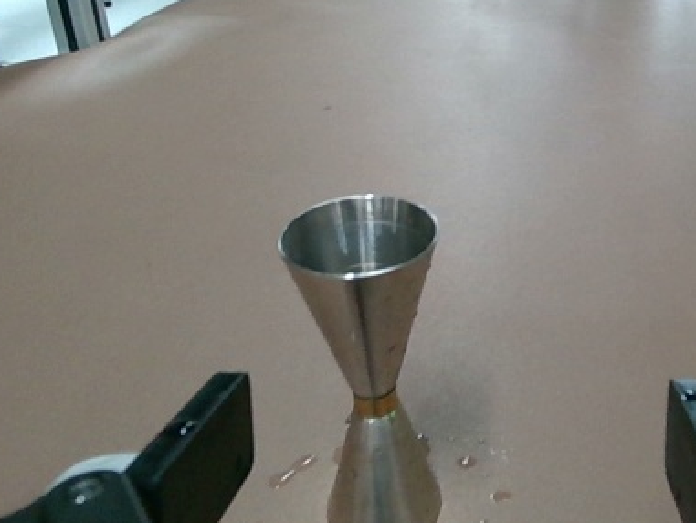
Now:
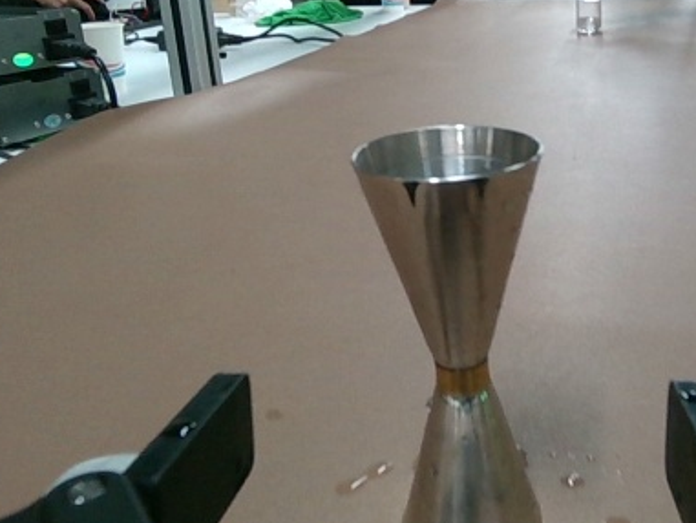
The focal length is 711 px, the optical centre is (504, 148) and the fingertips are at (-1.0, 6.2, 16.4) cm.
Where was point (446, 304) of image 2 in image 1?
[363, 356]
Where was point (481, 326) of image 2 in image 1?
[391, 367]
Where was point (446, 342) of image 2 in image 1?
[362, 382]
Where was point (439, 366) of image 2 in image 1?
[356, 396]
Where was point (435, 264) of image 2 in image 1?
[353, 329]
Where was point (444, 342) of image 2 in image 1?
[361, 382]
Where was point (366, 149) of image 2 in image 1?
[288, 228]
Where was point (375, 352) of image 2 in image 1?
[293, 346]
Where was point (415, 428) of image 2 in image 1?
[334, 426]
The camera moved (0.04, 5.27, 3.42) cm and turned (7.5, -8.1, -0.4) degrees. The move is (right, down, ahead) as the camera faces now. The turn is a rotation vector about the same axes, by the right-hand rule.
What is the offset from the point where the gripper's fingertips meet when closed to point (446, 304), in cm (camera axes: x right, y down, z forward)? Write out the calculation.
In image 1: (363, 356)
Lens distortion: small
With the camera's turn undone = (363, 356) rotated by (-7.5, 8.1, 0.4) degrees = (459, 456)
Disparity in y = 456 − 304 = 152 px
Pixels from centre = 456 − 148 = 308 px
Depth = (focal length × move down − pixels from centre × move ahead) / disparity = (711 × 5.27 − 308 × 3.42) / 152 = (3746.97 − 1053.36) / 152 = 2693.61 / 152 = 17.7 cm
Right of the camera = (x − centre x) × depth / focal length = (446 − 504) × 17.7 / 711 = -1.4 cm
Down from the camera = (y − centre y) × depth / focal length = (304 − 148) × 17.7 / 711 = 3.9 cm
From the fingertips = (right, down, depth) − fingertips = (-1.4, 3.9, 17.7) − (-1.0, 6.2, 16.4) = (-0.4, -2.3, 1.3) cm
Would closing now pinch that exact spot? no
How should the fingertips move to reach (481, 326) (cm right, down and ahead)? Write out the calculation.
In image 1: (391, 367)
Lens distortion: small
With the camera's turn undone = (391, 367) rotated by (-7.5, 8.1, 0.4) degrees = (488, 470)
Disparity in y = 470 − 326 = 144 px
Pixels from centre = 470 − 148 = 322 px
Depth = (focal length × move down − pixels from centre × move ahead) / disparity = (711 × 5.27 − 322 × 3.42) / 144 = (3746.97 − 1101.24) / 144 = 2645.73 / 144 = 18.4 cm
Right of the camera = (x − centre x) × depth / focal length = (481 − 504) × 18.4 / 711 = -0.6 cm
Down from the camera = (y − centre y) × depth / focal length = (326 − 148) × 18.4 / 711 = 4.6 cm
From the fingertips = (right, down, depth) − fingertips = (-0.6, 4.6, 18.4) − (-1.0, 6.2, 16.4) = (0.4, -1.6, 2.0) cm
Would closing now pinch that exact spot? no
